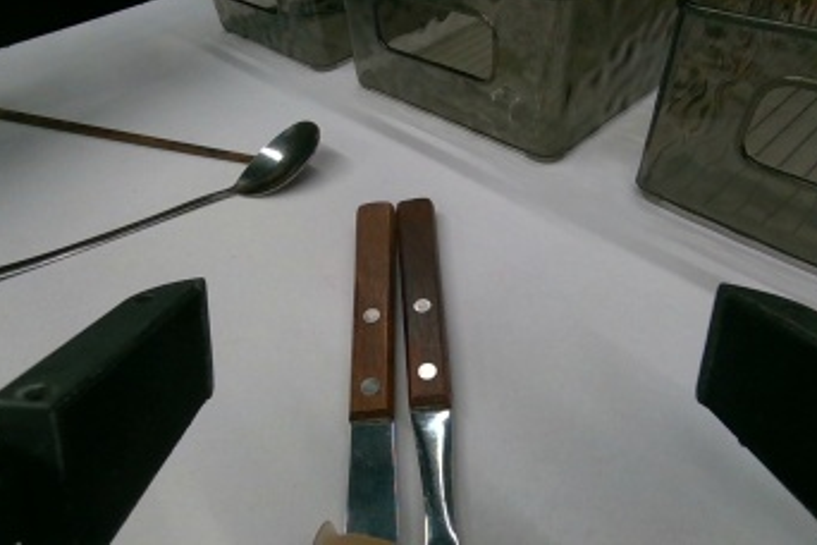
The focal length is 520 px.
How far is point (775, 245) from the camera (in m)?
0.19
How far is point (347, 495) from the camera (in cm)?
14.1
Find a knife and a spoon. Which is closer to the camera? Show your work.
Knife: pixel (428, 364), depth ≈ 16.3 cm
Spoon: pixel (275, 166), depth ≈ 24.8 cm
Compare the depths: 16.3 < 24.8
Closer: knife
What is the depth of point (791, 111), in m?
0.24
